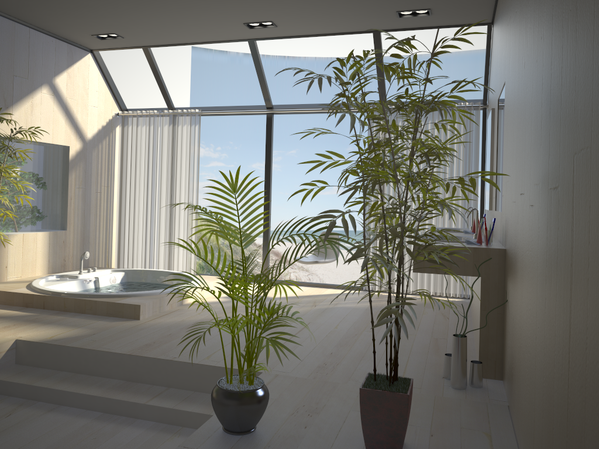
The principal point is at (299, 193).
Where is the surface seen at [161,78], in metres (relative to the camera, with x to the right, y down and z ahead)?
(-1.69, -1.41, 6.34)

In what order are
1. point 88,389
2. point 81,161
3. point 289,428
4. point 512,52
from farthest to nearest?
point 81,161, point 88,389, point 512,52, point 289,428

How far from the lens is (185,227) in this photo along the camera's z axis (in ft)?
21.2

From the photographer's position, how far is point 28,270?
5.42 metres

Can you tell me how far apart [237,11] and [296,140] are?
11661 millimetres

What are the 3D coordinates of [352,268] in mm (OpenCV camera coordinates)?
(1664, 2365, 16276)

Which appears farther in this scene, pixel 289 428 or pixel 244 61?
pixel 244 61

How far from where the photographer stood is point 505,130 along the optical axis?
3310 millimetres

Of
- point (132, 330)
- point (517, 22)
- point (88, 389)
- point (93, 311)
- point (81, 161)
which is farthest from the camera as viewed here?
point (81, 161)

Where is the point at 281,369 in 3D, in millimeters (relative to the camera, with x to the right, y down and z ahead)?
(-111, 1063, 3121)

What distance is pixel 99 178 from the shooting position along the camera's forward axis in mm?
6453

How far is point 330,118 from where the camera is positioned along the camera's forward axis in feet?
53.9

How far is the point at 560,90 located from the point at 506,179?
66.6 inches

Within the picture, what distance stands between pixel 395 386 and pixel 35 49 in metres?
5.13

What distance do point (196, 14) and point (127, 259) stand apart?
11.1 feet

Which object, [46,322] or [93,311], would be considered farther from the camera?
[93,311]

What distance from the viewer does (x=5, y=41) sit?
16.7ft

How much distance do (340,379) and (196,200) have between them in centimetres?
392

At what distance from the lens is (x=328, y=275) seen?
16.4 metres

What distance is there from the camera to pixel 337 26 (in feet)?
16.8

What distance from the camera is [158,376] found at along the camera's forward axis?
3262mm

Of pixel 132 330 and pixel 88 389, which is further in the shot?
pixel 132 330

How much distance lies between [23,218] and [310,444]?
4.43 meters
